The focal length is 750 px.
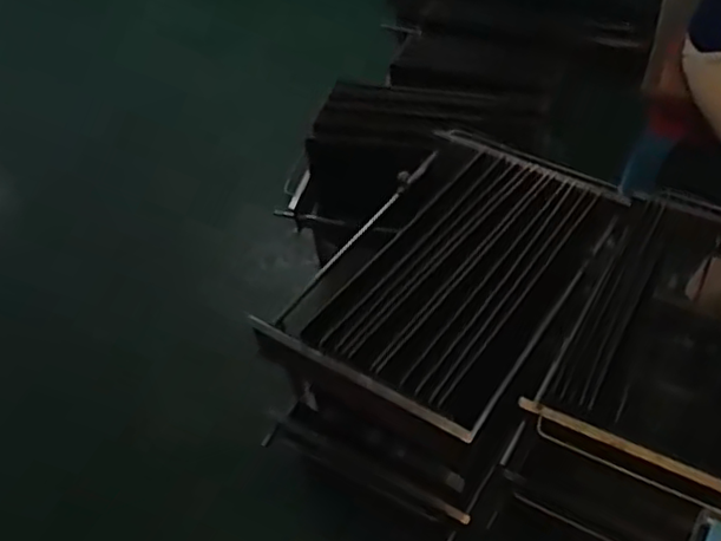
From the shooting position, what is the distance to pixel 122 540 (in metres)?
1.372

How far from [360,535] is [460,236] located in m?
0.586

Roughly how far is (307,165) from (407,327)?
2.926 ft

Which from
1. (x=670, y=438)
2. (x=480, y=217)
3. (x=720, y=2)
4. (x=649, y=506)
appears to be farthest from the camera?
(x=720, y=2)

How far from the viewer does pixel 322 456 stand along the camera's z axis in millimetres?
1414

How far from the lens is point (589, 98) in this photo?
2.585m

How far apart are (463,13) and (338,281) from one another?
5.286ft

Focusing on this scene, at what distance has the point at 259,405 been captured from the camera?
143.6 centimetres

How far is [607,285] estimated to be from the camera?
48.29 inches

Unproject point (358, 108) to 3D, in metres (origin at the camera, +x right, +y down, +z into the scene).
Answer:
(-0.002, -0.421, 2.006)

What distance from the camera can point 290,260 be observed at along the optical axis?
2.120 meters

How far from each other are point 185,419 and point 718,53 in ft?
4.374

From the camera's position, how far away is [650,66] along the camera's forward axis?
246.0 cm

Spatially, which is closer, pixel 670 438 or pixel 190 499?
pixel 670 438

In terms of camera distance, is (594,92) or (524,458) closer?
(524,458)

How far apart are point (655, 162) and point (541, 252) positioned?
0.662 meters

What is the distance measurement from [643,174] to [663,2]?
84.5cm

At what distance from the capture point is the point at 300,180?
77.58 inches

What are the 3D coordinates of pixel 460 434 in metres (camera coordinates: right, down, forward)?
(0.150, 0.245, 1.100)

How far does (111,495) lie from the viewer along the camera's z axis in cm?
139.0

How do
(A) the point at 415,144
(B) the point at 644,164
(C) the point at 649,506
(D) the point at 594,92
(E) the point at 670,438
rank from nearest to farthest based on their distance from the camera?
(E) the point at 670,438 → (C) the point at 649,506 → (B) the point at 644,164 → (A) the point at 415,144 → (D) the point at 594,92

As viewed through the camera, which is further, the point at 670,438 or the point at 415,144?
the point at 415,144

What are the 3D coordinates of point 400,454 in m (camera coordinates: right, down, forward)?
(0.069, 0.318, 1.279)
